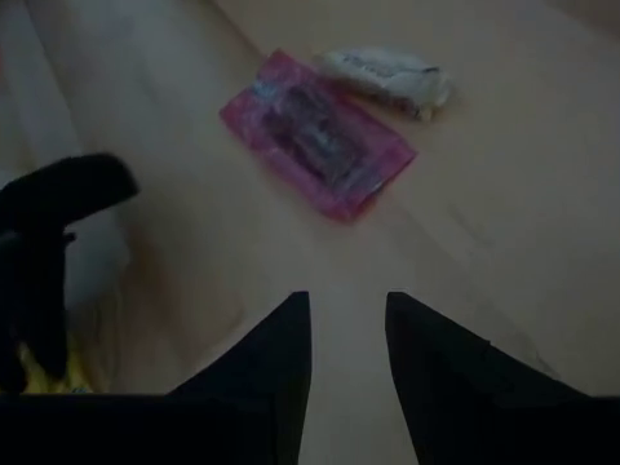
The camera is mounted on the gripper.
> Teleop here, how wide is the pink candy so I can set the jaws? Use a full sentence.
The width of the pink candy is 5.3 cm.
